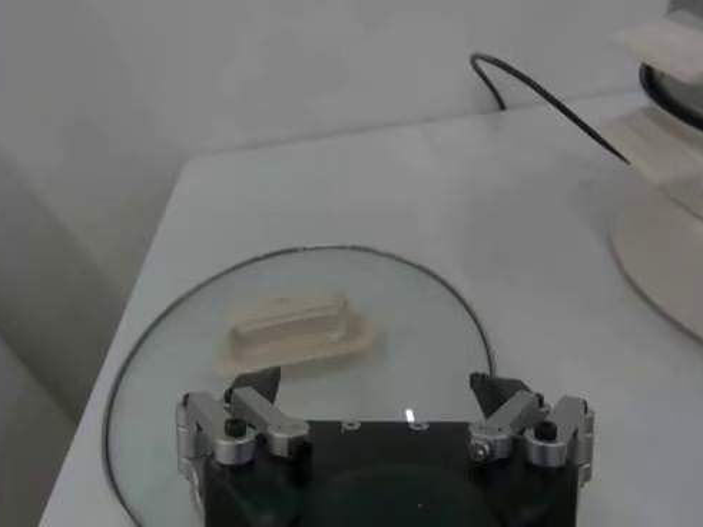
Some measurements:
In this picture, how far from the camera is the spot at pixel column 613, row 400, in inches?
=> about 11.5 inches
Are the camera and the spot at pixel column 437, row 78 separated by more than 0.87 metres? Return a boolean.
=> false
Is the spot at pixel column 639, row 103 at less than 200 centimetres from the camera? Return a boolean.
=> true
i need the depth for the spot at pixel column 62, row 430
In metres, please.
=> about 0.680 metres
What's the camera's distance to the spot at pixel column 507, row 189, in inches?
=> about 19.1 inches
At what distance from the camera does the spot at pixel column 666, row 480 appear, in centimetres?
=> about 25.1 centimetres
